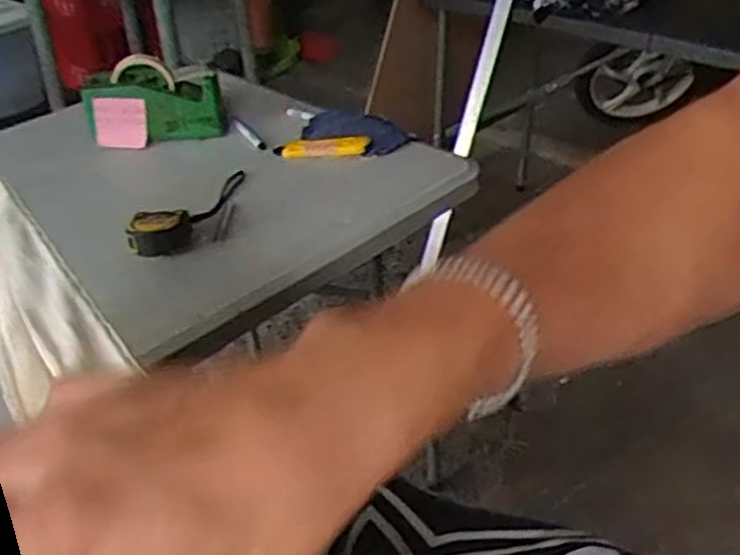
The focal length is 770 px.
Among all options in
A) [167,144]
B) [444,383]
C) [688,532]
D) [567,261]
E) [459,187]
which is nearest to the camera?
[444,383]

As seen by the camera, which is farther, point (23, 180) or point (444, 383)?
point (23, 180)

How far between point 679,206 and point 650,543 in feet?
4.593

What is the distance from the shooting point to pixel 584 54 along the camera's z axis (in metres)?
2.528

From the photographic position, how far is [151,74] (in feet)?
3.837

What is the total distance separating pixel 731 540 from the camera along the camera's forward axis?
148.8cm

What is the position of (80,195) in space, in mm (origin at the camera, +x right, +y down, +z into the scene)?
(-423, -120, 1123)

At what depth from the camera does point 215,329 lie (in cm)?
82.3

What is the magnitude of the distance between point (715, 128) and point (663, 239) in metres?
0.049

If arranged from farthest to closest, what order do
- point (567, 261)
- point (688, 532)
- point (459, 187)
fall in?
point (688, 532) > point (459, 187) > point (567, 261)

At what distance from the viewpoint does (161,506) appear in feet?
0.623

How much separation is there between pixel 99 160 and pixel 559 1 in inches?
40.65

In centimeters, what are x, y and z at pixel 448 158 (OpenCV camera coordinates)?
(11.6, -17.5, 112.8)

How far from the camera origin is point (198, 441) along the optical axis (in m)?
0.202

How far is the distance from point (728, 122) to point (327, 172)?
2.795 feet

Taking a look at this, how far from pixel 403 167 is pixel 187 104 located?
0.367m

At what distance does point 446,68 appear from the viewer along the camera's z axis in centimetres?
205.4

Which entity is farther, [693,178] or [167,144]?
[167,144]

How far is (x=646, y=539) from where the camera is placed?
1.491 meters

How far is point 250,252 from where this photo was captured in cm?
96.1

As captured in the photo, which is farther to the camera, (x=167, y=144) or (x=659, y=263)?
(x=167, y=144)

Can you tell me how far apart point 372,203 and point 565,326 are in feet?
2.605

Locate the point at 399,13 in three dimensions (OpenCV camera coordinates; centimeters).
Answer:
(7.0, -62.7, 182.3)
